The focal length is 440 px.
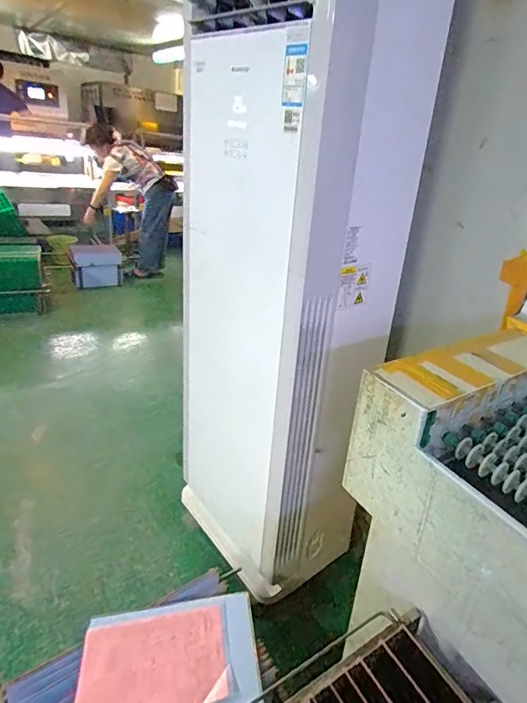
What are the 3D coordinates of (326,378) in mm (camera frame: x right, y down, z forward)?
(189, 73, 1262)

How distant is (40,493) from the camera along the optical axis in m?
2.210

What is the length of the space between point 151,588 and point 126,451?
3.005ft

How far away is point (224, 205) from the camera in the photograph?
1388 millimetres

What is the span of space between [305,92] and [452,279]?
2.371 feet

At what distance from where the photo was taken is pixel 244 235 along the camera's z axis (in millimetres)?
1481

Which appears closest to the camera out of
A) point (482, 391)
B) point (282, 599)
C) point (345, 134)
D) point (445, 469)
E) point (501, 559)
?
point (501, 559)

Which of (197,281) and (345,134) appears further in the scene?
(197,281)

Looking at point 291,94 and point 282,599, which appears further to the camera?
point 282,599

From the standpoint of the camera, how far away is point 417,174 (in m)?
1.170

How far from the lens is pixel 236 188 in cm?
132.1

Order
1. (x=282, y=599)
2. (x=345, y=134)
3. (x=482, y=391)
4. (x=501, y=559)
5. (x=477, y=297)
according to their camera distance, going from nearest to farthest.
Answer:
(x=501, y=559), (x=482, y=391), (x=345, y=134), (x=477, y=297), (x=282, y=599)

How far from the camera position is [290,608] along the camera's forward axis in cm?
162.8

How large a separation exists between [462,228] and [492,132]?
0.279 meters

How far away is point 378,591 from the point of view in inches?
35.25

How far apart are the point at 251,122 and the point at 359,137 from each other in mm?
324

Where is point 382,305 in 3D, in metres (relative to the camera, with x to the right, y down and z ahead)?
(0.359, -0.140, 1.272)

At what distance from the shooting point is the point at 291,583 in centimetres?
166.6

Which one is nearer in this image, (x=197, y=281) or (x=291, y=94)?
(x=291, y=94)

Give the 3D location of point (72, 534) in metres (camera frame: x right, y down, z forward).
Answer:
(-0.764, 0.740, 2.002)

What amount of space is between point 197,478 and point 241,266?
956 mm

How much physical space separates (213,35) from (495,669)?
158.8 cm

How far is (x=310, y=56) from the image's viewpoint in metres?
0.901
